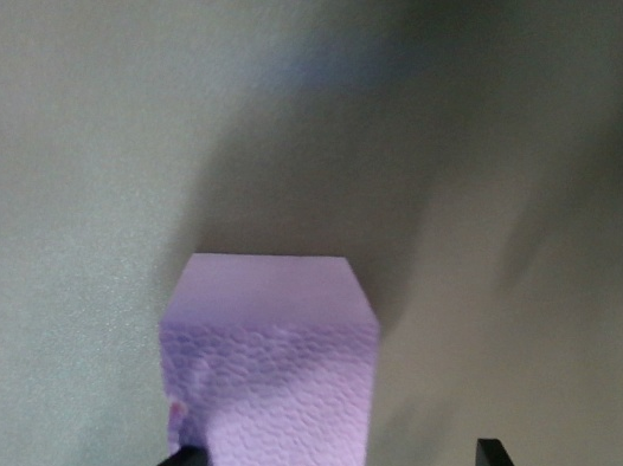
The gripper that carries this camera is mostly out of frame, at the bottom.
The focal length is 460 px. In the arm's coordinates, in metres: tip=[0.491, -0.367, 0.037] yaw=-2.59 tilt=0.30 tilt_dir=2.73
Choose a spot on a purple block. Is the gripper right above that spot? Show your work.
Purple block: at (268, 337)
Where the gripper would land: (341, 462)
Error right in the picture: about -0.020 m
Error up in the picture: about 0.059 m
Picture right, in the arm's axes = (cos(yaw), sin(yaw)) = (cos(-2.59), sin(-2.59)) = (-0.852, -0.524)
Picture up, in the arm's axes = (-sin(yaw), cos(yaw)) = (0.524, -0.852)
Move = error right * picture right + error up * picture up = -0.020 * (-0.852, -0.524) + 0.059 * (0.524, -0.852) = (0.048, -0.040) m
Goal = tip + move = (0.491, -0.367) + (0.048, -0.040) = (0.539, -0.407) m
Distance to move = sqrt(0.048^2 + (-0.040)^2) = 0.062 m
Lined up (within 0.02 m)? 0.062 >= 0.02, so no
